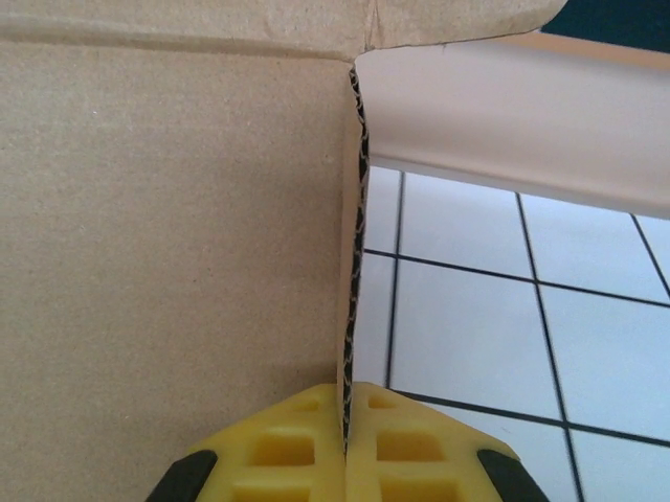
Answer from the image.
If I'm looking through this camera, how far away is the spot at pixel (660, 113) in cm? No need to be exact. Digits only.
33

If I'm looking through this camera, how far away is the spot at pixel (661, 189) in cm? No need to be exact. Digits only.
37

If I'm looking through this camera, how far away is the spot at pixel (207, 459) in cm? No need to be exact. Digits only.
6

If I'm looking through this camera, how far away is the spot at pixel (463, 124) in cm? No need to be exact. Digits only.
36

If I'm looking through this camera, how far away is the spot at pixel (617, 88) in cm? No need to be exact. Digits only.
32

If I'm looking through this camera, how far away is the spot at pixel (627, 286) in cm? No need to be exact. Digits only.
30

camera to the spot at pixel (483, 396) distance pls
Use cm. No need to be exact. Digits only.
23

